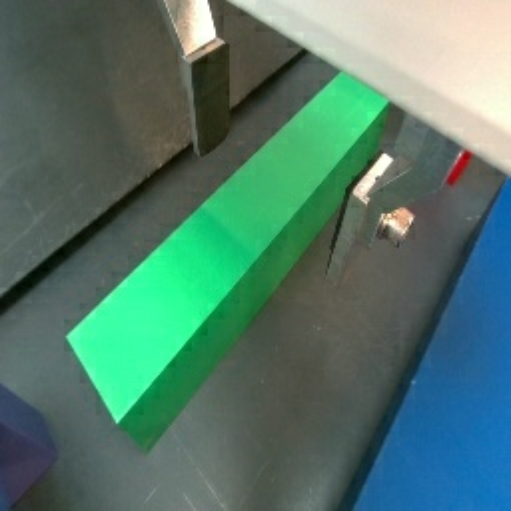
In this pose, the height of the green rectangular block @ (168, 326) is 3.7cm.
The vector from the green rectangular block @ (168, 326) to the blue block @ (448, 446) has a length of 10.4cm.
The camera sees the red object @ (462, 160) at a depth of 20.3cm.
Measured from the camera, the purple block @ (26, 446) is 11.9cm away.
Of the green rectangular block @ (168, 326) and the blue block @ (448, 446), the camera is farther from the green rectangular block.
